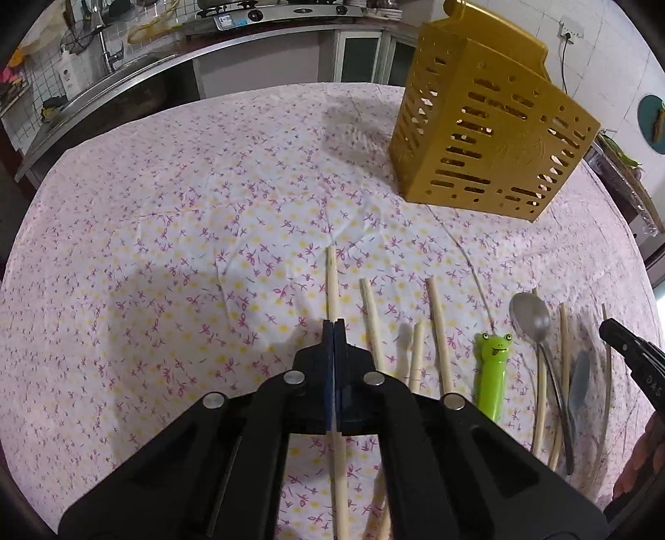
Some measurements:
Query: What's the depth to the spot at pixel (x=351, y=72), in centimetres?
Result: 96.2 cm
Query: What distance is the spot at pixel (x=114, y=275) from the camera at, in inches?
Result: 5.2 in
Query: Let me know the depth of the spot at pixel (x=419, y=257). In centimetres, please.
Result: 16.2 cm
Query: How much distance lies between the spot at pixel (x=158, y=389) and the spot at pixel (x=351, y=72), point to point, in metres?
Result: 1.311 m
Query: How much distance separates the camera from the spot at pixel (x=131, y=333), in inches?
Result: 4.6 in
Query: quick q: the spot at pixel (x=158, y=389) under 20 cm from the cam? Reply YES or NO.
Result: YES
